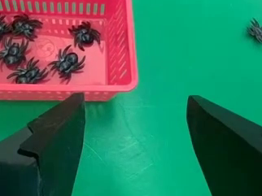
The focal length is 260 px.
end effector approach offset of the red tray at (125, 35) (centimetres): 10.4
